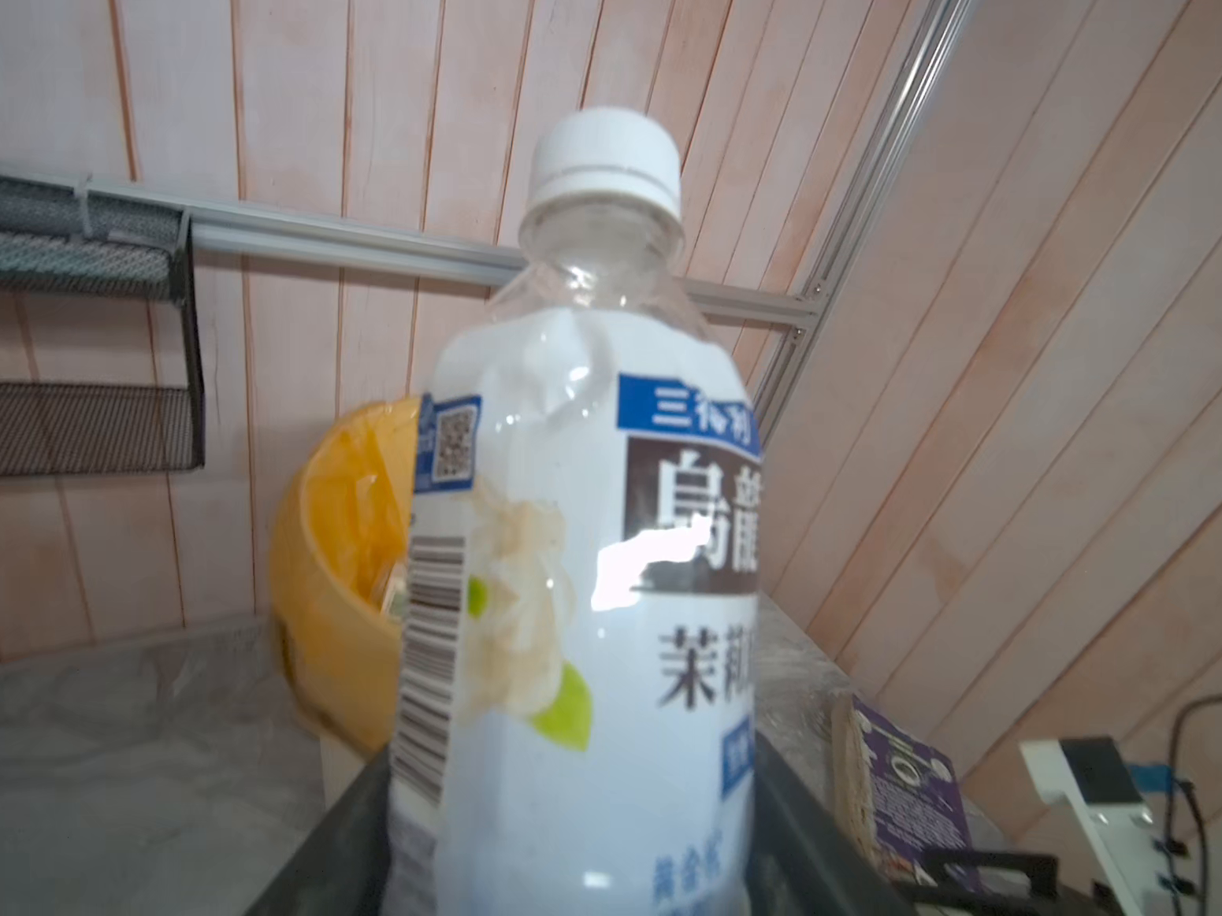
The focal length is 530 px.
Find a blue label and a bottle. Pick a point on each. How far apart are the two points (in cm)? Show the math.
Blue label: at (660, 406), depth: about 7.2 cm
Bottle: at (571, 747), depth: about 6.3 cm
Offset in the image plane: about 4.0 cm
Depth offset = 7.2 - 6.3 = 0.9 cm
Straight-line distance = sqrt(offset in the image plane^2 + depth offset^2) = sqrt(4.0^2 + 0.9^2) = 4.1 cm
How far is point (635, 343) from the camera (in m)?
0.075
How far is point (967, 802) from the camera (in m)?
0.599
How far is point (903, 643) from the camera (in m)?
0.719
